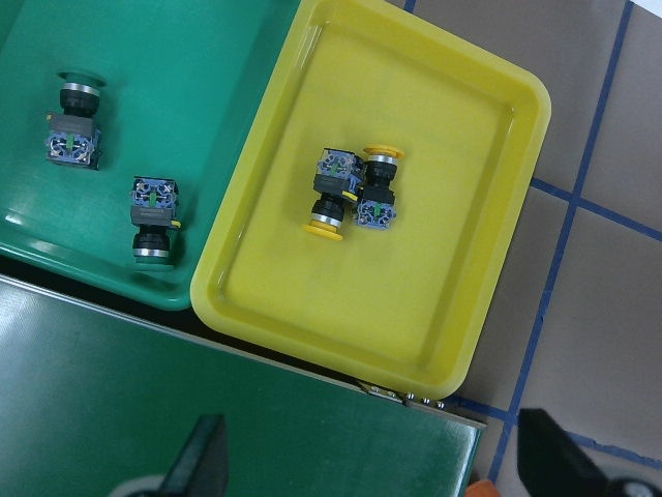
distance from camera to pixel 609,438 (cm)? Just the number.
51
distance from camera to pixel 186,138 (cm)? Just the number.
43
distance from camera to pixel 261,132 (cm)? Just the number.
42
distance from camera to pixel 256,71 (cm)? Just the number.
44
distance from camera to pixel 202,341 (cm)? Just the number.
37
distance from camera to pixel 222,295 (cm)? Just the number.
43
